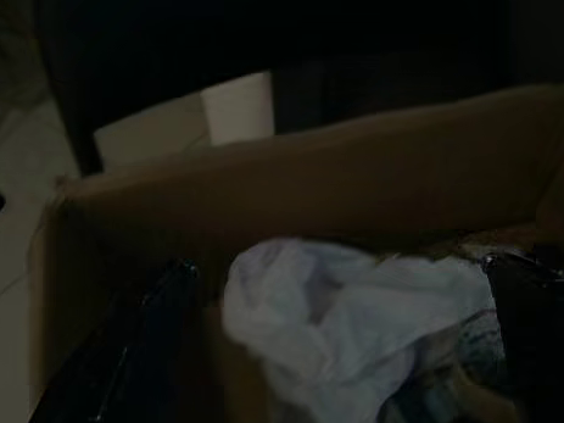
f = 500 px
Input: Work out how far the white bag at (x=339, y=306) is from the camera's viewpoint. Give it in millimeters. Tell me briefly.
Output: Along the camera's viewing axis, the white bag at (x=339, y=306) is 352mm out.
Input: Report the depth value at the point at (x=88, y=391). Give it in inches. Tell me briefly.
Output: The camera is separated from the point at (x=88, y=391) by 2.7in.
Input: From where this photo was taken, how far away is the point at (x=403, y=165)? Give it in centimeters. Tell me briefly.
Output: The point at (x=403, y=165) is at a depth of 42.6cm.
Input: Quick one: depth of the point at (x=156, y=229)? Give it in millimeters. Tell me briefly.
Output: The point at (x=156, y=229) is at a depth of 394mm.
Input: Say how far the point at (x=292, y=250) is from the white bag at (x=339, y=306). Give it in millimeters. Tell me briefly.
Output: Going straight from the point at (x=292, y=250) to the white bag at (x=339, y=306) covers 61mm.
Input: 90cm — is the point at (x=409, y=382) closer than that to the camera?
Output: yes
